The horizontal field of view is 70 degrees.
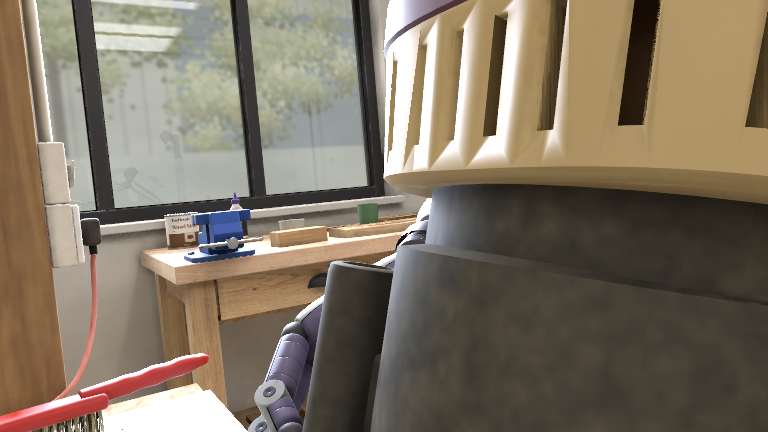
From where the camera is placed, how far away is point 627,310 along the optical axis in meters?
0.099

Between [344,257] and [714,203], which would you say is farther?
[344,257]

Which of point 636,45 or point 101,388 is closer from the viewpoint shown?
point 636,45

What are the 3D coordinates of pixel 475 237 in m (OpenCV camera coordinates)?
(0.022, 0.005, 0.131)

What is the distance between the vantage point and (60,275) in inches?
71.08

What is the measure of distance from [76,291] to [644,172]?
2.050 metres

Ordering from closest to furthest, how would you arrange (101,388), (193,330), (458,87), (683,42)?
(683,42) → (458,87) → (101,388) → (193,330)

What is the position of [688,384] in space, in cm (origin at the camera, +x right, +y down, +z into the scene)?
(5.3, 2.9, 9.6)

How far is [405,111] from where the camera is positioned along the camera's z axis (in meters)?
0.152

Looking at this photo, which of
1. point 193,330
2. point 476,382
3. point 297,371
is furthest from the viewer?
point 193,330

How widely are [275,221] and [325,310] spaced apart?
2.018m

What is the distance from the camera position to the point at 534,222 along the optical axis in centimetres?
11.8

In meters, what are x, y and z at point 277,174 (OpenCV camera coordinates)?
(-0.775, -0.302, 4.028)

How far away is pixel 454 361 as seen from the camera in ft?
0.391

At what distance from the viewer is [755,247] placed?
0.324ft

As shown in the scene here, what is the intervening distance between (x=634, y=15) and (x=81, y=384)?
2115 millimetres

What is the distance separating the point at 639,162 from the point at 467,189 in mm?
49

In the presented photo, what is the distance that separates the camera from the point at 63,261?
30.59 inches

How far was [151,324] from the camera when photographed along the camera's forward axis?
1.950 metres

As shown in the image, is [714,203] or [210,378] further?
[210,378]

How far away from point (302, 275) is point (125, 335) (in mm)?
742

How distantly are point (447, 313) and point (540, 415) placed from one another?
0.029 meters

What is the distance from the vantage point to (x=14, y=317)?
0.743 m
